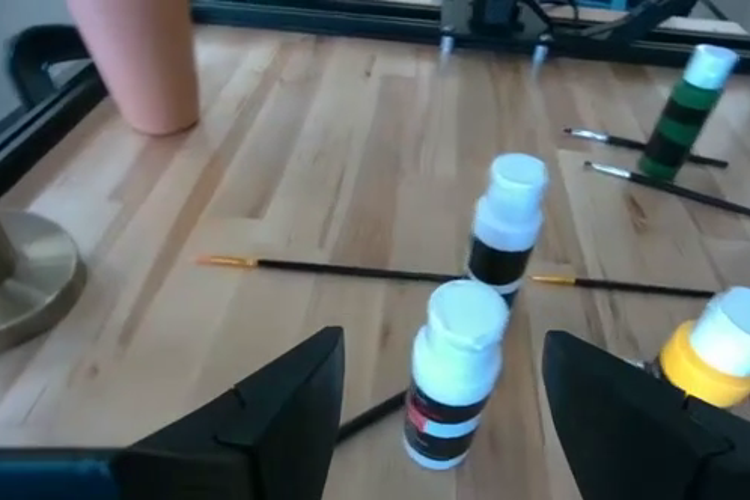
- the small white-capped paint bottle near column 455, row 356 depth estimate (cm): 16.5
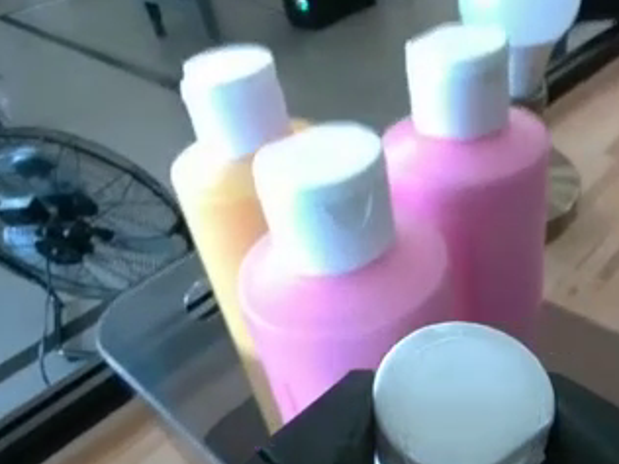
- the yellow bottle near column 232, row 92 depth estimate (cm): 16.7
